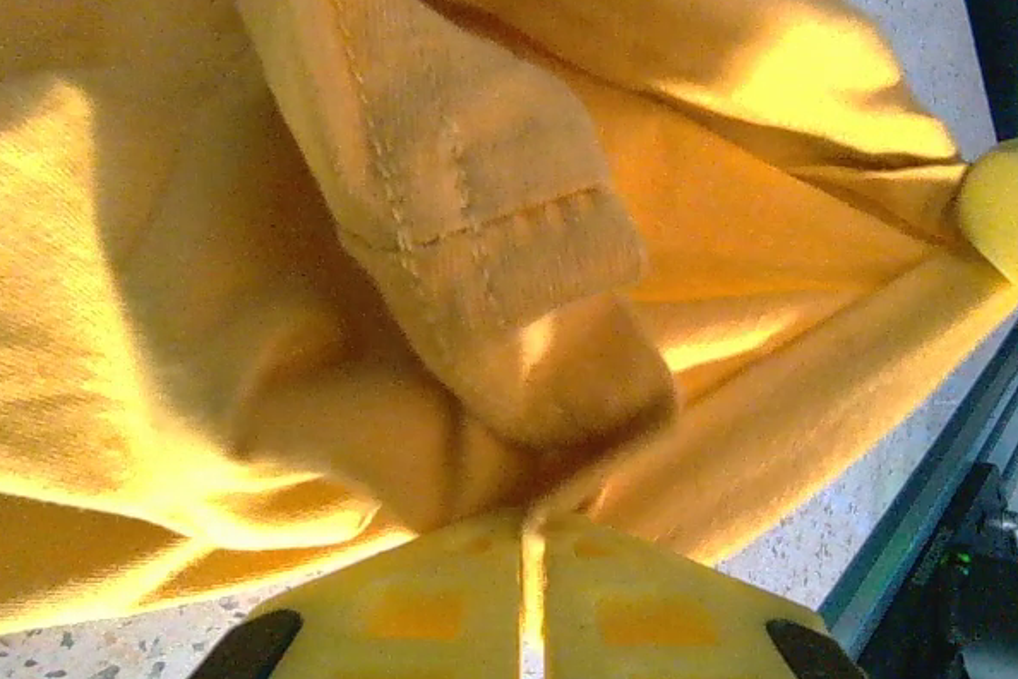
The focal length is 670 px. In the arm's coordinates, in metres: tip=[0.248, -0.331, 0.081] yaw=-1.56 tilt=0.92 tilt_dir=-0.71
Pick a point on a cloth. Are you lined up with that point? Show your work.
Cloth: pixel (403, 213)
Spot straight below the gripper: (383, 513)
Error right in the picture ≈ -0.026 m (as if seen from straight overhead; perspective puts the point's pixel right of the landing spot)
Error up in the picture ≈ 0.041 m
Picture right, in the arm's axes = (cos(yaw), sin(yaw)) = (cos(-1.56), sin(-1.56)) = (0.011, -1.000)
Picture up, in the arm's axes = (-sin(yaw), cos(yaw)) = (1.000, 0.011)
Move = error right × picture right + error up × picture up = -0.026 × (0.011, -1.000) + 0.041 × (1.000, 0.011) = (0.041, 0.026) m
New position = tip + move = (0.248, -0.331) + (0.041, 0.026) = (0.289, -0.305) m
Distance to move = √(0.041² + 0.026²) = 0.049 m
Lined up (within 0.02 m)? 0.049 ≥ 0.02, so no
